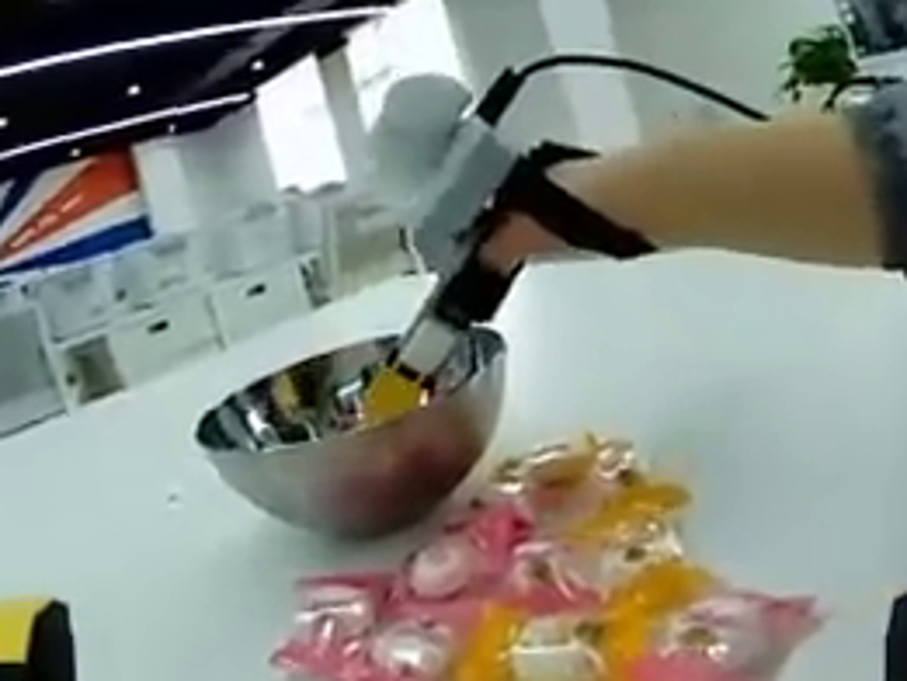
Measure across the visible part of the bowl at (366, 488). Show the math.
Real size ≈ 16.3 cm
Opposite edges: (226, 480), (503, 401)
Size in the image = √((503 - 226)² + (480 - 401)²) = 288 px
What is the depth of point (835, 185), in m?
0.32
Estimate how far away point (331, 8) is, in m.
5.64
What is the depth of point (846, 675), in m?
0.21
